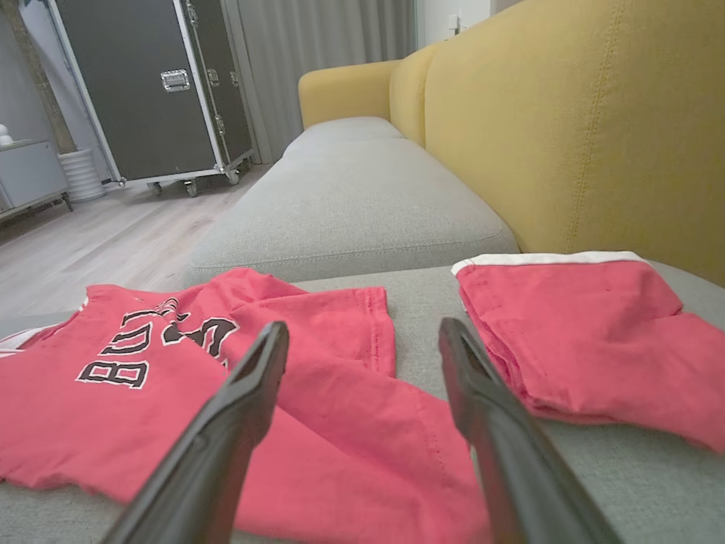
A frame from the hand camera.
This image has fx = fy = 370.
d(the spot at pixel [34, 61], the jersey at [64, 409]): 3.50 m.
the spot at pixel [696, 260] range from camera: 0.52 m.
the jersey at [64, 409] observed depth: 0.23 m.
